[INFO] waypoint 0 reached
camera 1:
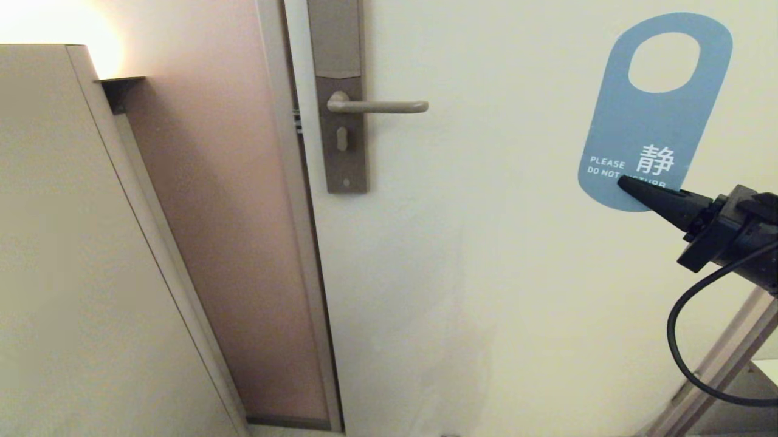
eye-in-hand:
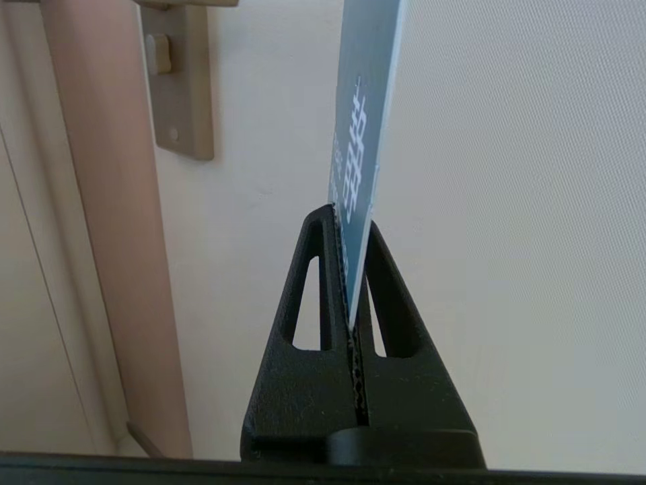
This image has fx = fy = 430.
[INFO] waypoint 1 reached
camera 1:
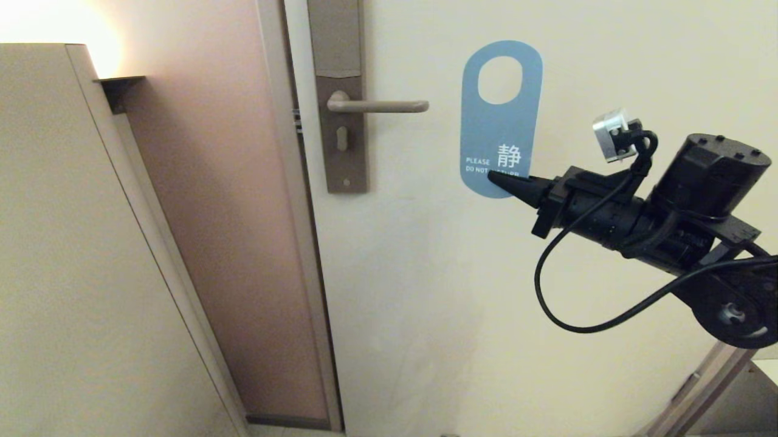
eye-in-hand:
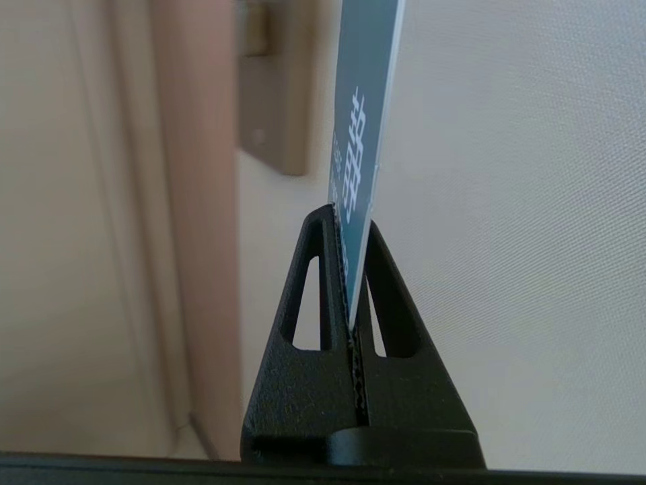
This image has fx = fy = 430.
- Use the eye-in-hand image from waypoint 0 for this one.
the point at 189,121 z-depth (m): 0.400
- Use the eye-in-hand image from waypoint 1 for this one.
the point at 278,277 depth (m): 0.382
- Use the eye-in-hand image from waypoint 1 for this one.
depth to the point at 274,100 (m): 0.300
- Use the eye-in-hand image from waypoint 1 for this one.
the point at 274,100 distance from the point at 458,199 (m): 0.159
